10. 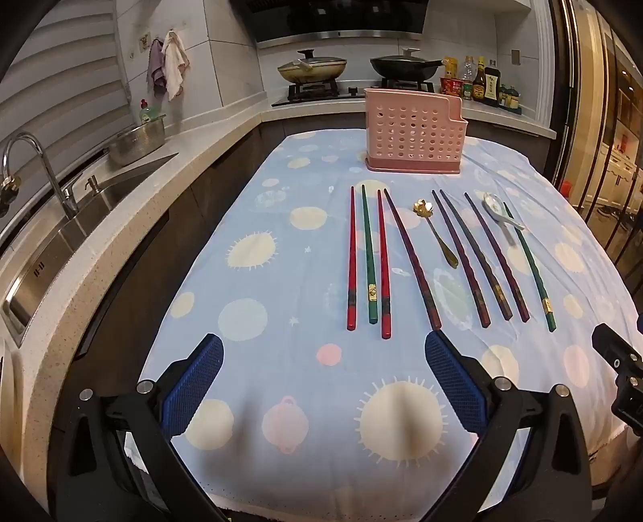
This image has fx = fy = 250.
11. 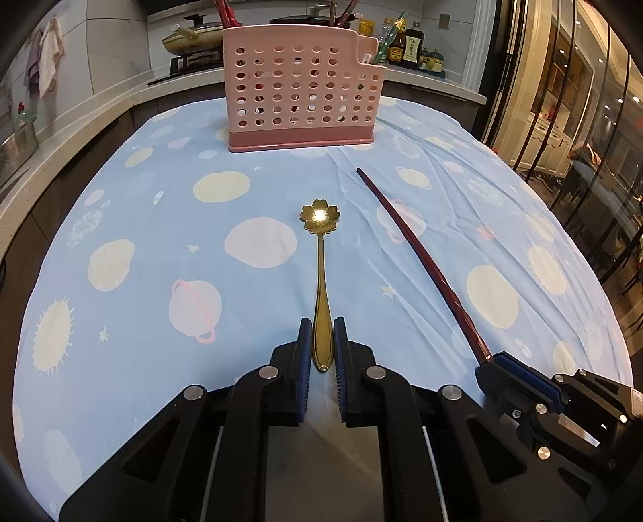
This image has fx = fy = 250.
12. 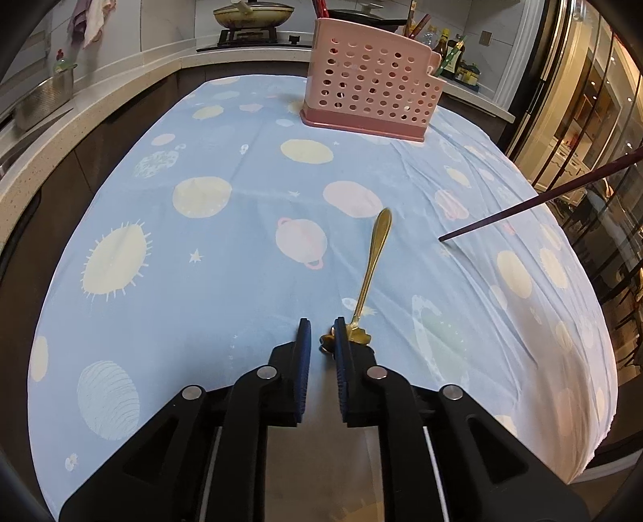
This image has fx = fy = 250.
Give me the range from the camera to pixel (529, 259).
About 8.0 inches from the camera.
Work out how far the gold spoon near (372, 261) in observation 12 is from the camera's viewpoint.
Looks like 6.4 inches.
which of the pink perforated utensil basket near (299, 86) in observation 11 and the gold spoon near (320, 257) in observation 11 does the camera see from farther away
Looks like the pink perforated utensil basket.
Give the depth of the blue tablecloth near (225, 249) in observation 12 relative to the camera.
5.9 inches or so.
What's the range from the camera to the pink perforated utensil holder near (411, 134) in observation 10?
The depth is 14.1 inches.
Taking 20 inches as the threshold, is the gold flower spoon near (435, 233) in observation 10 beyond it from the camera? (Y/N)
N
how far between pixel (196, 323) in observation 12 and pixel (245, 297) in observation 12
About 1.3 inches, straight-line.
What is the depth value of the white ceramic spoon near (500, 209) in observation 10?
Somewhere near 11.8 inches.
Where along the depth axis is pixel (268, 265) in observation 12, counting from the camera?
It's roughly 5.9 inches from the lens.
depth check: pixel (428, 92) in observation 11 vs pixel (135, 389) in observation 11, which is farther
Pixel (428, 92) in observation 11 is deeper.
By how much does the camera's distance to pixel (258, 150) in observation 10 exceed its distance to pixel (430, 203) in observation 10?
20.5 inches behind.
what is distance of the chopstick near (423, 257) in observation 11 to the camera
Depth: 6.6 inches.
